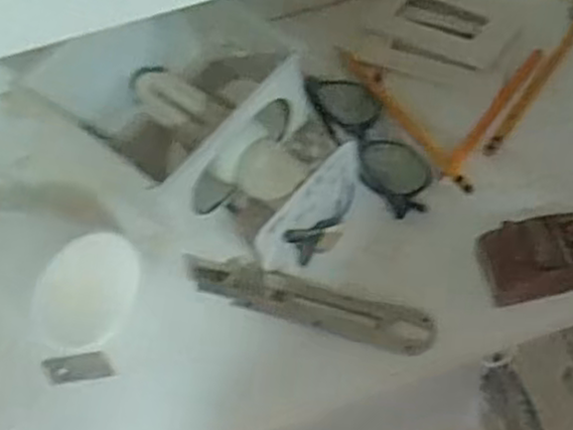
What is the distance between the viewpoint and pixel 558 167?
536 mm

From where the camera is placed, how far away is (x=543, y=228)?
0.474m

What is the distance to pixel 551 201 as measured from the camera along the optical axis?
52.6 centimetres

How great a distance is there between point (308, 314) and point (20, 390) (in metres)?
0.187

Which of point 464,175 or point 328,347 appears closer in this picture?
point 328,347

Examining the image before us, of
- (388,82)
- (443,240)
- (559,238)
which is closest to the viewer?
(559,238)

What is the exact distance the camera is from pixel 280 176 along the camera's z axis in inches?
19.34

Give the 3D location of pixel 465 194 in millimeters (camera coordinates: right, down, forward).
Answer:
(126, -15, 529)

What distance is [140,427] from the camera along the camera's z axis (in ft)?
1.584

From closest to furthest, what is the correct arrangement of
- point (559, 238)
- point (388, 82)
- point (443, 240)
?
point (559, 238) < point (443, 240) < point (388, 82)

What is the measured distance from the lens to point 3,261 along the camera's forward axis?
533 millimetres

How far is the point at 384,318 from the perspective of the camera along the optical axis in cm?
49.2

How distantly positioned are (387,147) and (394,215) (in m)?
0.056

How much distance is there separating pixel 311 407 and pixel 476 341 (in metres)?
0.115

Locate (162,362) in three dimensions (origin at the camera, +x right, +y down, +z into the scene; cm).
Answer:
(-8.0, 9.6, 50.1)

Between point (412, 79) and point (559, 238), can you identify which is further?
point (412, 79)

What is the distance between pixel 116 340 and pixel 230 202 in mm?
121

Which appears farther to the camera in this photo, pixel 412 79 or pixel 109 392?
pixel 412 79

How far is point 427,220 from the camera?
0.528 meters

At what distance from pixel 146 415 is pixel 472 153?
0.289 meters

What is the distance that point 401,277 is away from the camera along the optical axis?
0.514 m

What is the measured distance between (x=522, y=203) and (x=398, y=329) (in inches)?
5.20

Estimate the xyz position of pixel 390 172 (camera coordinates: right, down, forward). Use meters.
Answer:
(0.074, -0.030, 0.538)
